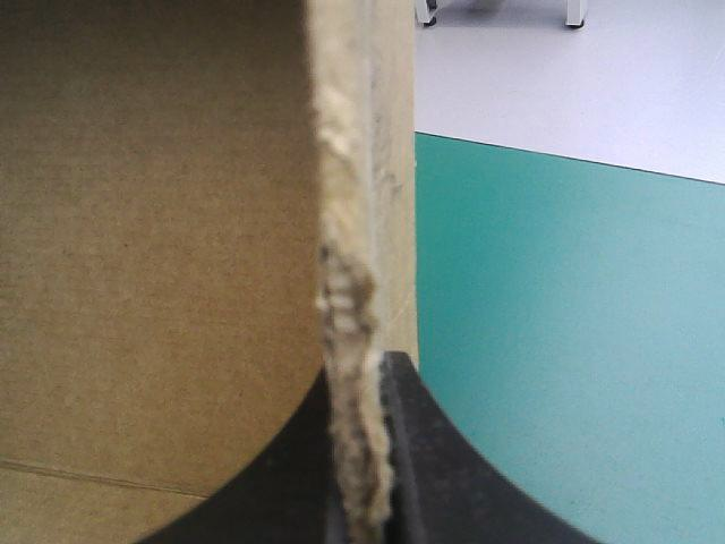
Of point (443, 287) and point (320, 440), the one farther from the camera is point (443, 287).
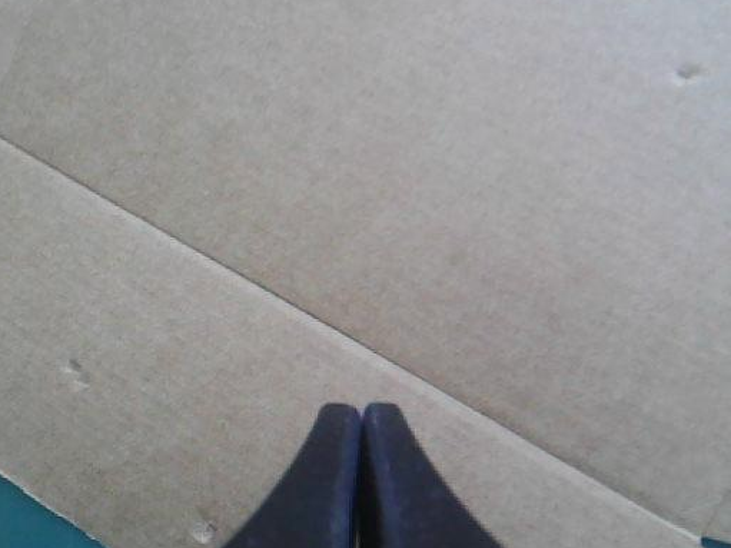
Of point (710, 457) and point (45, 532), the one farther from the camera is point (45, 532).
